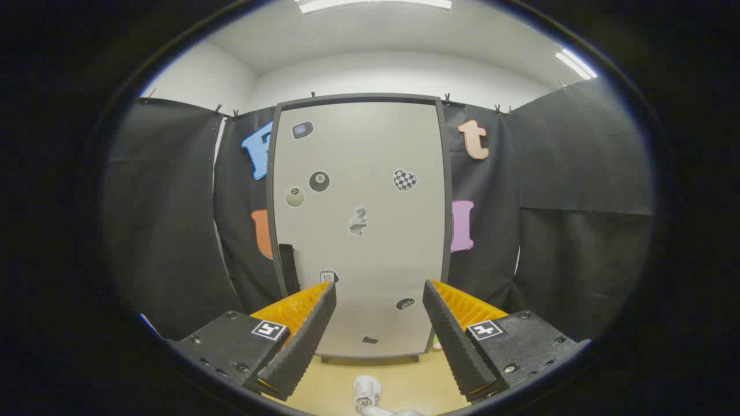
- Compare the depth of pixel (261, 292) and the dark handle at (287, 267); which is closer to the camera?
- Between pixel (261, 292) and the dark handle at (287, 267), the lens is nearest to the dark handle at (287, 267).
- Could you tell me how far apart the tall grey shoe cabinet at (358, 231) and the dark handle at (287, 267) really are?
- The actual distance between the tall grey shoe cabinet at (358, 231) and the dark handle at (287, 267) is close to 171 mm.
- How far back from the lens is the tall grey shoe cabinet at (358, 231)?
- Seen from the camera, the tall grey shoe cabinet at (358, 231) lies at a depth of 365 mm.
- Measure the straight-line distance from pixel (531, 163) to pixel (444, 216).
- The estimated distance from pixel (444, 216) to pixel (531, 163) is 856 mm.
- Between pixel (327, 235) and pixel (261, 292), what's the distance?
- distance from pixel (327, 235) to pixel (261, 292) is roughly 877 mm
